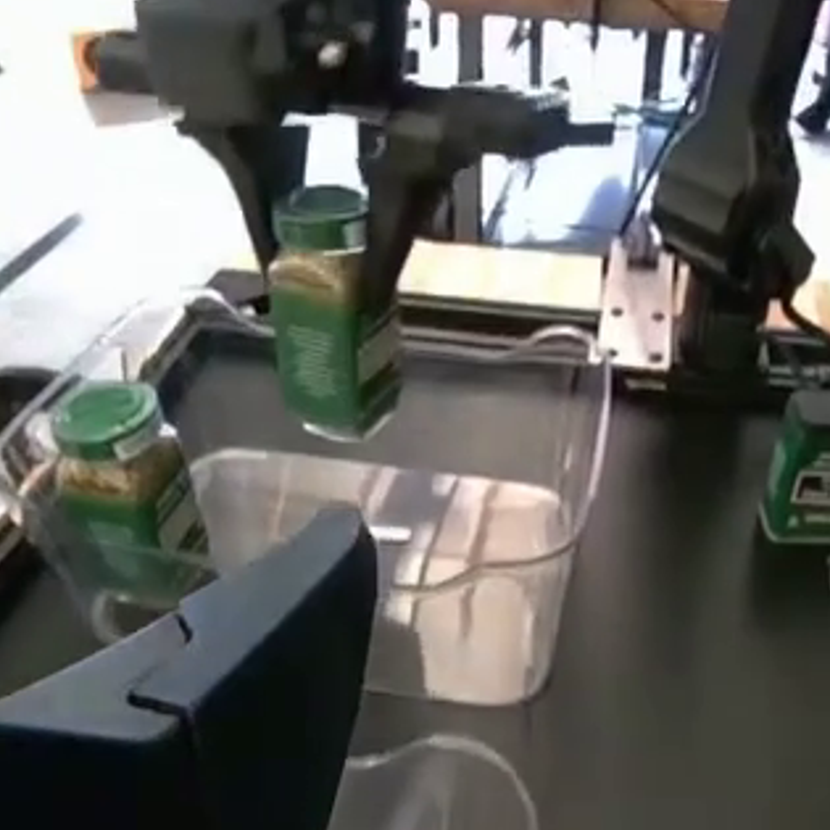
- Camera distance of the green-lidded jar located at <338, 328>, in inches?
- ~13.6 inches
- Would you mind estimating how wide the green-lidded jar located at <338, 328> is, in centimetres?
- ~4.9 centimetres
